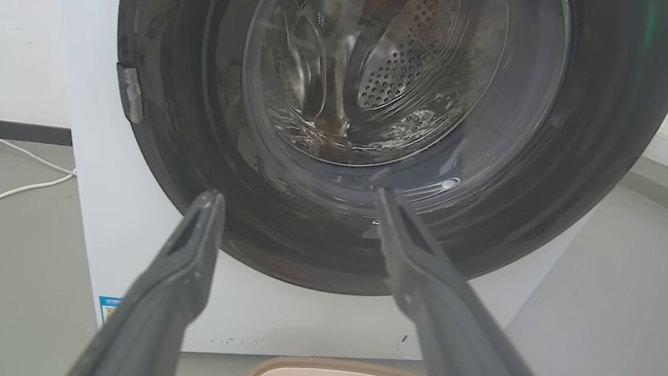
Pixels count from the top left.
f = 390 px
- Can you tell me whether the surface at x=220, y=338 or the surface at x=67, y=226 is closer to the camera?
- the surface at x=220, y=338
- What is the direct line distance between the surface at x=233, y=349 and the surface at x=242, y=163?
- 350 mm
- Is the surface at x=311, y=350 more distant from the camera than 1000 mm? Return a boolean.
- false
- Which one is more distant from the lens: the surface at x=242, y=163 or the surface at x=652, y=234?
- the surface at x=652, y=234
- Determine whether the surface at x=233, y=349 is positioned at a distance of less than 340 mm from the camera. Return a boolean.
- false
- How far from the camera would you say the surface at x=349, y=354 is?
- 643 mm
